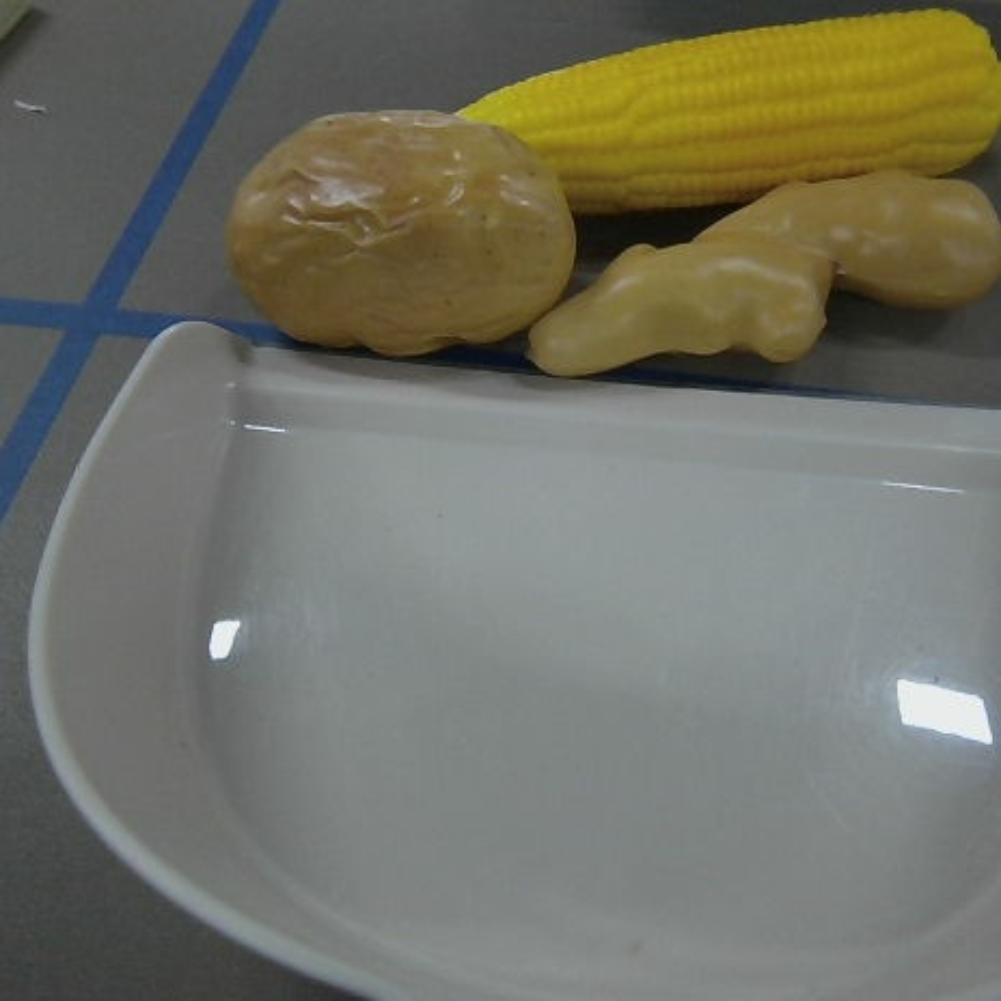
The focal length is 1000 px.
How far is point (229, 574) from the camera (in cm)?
23.9
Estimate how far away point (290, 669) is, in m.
0.226
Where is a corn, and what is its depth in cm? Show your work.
Pixel: (693, 121)
Edge pixels: (759, 30), (779, 181)
Size in pixels = sqrt((779 - 759)^2 + (181 - 30)^2) = 152 px
Physical size: about 4.3 cm
Depth = focal length * physical size / size in pixels = 1000 * 4.3 / 152 = 28.3 cm
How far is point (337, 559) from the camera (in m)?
0.241
